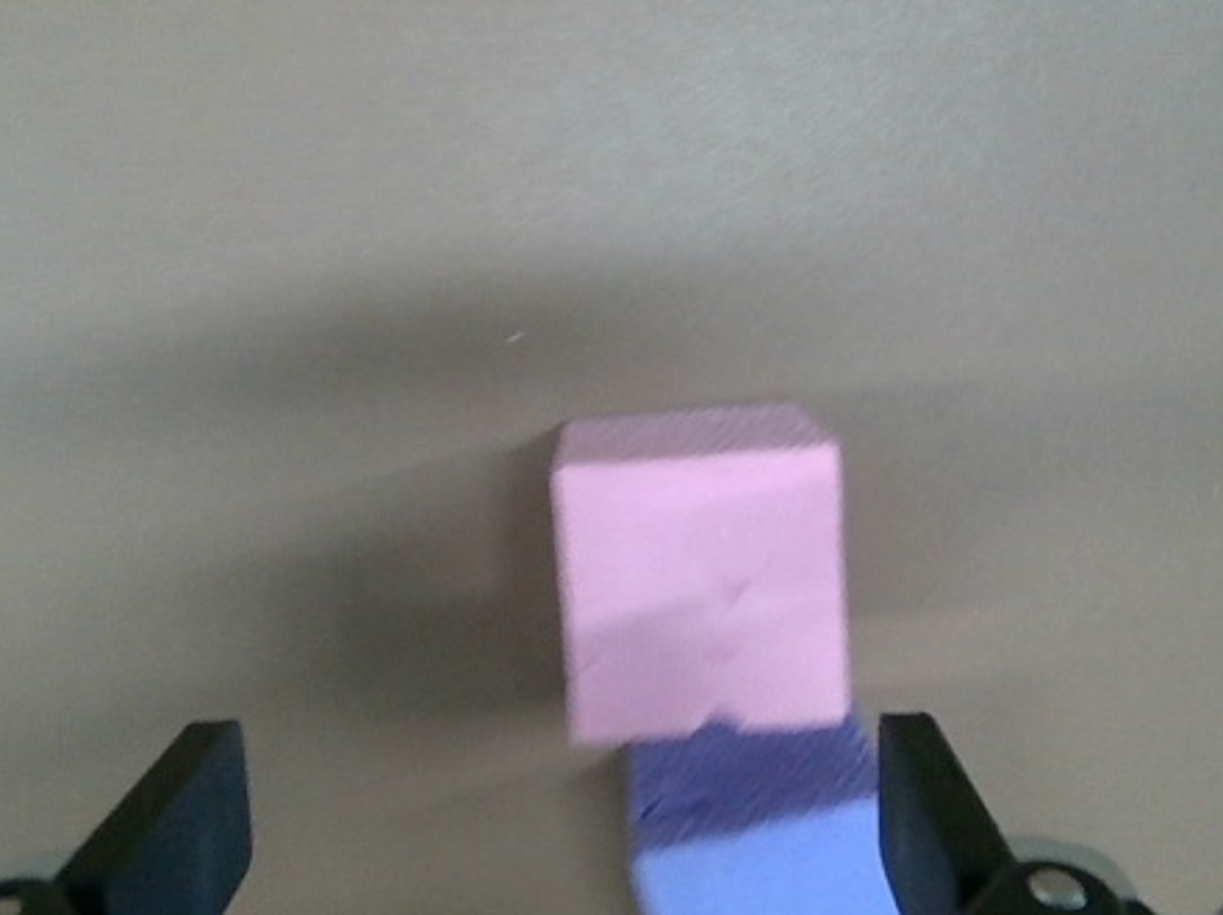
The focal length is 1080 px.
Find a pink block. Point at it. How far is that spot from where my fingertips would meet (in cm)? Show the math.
Where the fingertips would meet: at (565, 730), depth ≈ 16.4 cm
Pink block: at (700, 514), depth ≈ 22.4 cm
Forward = object depth - fingertip depth = 22.4 - 16.4 = 6.0 cm
Right of the fingertips ≈ 2.4 cm
Down from the fingertips ≈ -2.3 cm
Distance = sqrt(forward^2 + right^2 + down^2) = sqrt(6.0^2 + 2.4^2 + (-2.3)^2) = 6.9 cm
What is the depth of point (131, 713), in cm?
28.5
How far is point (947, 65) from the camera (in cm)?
26.9
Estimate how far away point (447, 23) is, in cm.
26.6
